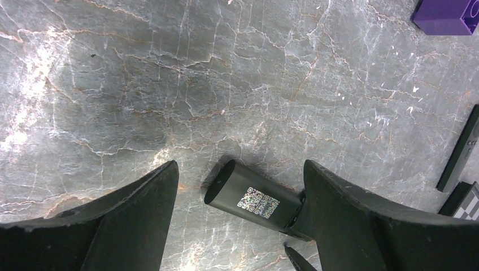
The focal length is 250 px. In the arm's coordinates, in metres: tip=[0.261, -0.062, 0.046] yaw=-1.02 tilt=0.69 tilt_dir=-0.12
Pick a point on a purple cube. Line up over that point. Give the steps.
Purple cube: at (444, 17)
Where the gripper would land: (216, 145)
Error right in the picture ≈ 0.201 m
Error up in the picture ≈ 0.092 m
Picture right, in the arm's axes = (cos(yaw), sin(yaw)) = (cos(-1.02), sin(-1.02)) = (0.523, -0.852)
Picture up, in the arm's axes = (-sin(yaw), cos(yaw)) = (0.852, 0.523)
Move = error right × picture right + error up × picture up = 0.201 × (0.523, -0.852) + 0.092 × (0.852, 0.523) = (0.184, -0.123) m
New position = tip + move = (0.261, -0.062) + (0.184, -0.123) = (0.445, -0.185) m
Length of the move = √(0.184² + (-0.123)²) = 0.221 m
Already lined up (within 0.02 m)? 0.221 ≥ 0.02, so no
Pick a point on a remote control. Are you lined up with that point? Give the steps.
Remote control: at (444, 182)
Where the gripper would land: (216, 145)
Error right in the picture ≈ 0.396 m
Error up in the picture ≈ -0.143 m
Picture right, in the arm's axes = (cos(yaw), sin(yaw)) = (cos(-1.02), sin(-1.02)) = (0.523, -0.852)
Picture up, in the arm's axes = (-sin(yaw), cos(yaw)) = (0.852, 0.523)
Move = error right × picture right + error up × picture up = 0.396 × (0.523, -0.852) + (-0.143) × (0.852, 0.523) = (0.085, -0.412) m
New position = tip + move = (0.261, -0.062) + (0.085, -0.412) = (0.346, -0.474) m
Length of the move = √(0.085² + (-0.412)²) = 0.421 m
Lined up (within 0.02 m)? 0.421 ≥ 0.02, so no
